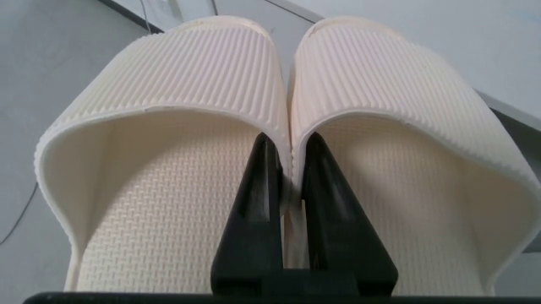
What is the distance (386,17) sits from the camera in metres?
0.274

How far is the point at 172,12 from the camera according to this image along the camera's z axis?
0.994ft

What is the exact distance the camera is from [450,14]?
24.9 centimetres
